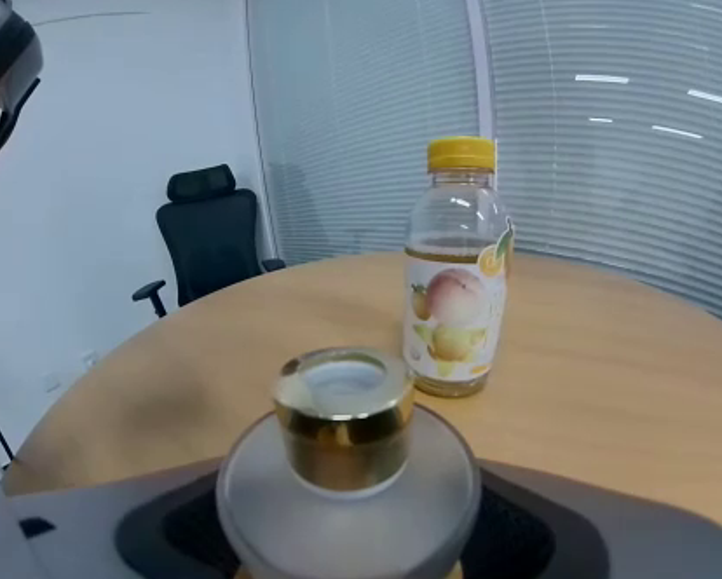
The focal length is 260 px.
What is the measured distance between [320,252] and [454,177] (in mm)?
1085

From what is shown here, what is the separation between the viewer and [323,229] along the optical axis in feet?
3.75

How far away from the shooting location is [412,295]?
0.17 metres

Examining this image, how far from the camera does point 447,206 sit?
150mm

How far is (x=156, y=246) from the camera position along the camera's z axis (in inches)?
45.72

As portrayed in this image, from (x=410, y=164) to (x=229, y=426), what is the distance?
0.85m

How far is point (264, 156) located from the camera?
4.096ft

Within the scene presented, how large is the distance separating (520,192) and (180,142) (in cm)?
154.0

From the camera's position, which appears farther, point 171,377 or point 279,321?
point 279,321

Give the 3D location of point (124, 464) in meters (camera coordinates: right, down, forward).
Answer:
(-0.167, 0.118, 0.119)

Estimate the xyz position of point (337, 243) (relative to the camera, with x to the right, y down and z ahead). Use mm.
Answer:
(-98, -196, 1109)

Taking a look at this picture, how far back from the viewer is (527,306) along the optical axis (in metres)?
0.33

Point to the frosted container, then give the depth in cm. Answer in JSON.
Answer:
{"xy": [344, 531], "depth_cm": 5.4}

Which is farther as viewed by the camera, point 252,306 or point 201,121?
point 201,121

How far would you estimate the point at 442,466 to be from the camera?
2.94 inches

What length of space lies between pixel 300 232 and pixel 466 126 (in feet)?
2.77

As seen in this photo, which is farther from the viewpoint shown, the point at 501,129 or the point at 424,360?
the point at 501,129

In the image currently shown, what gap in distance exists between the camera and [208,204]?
1214mm
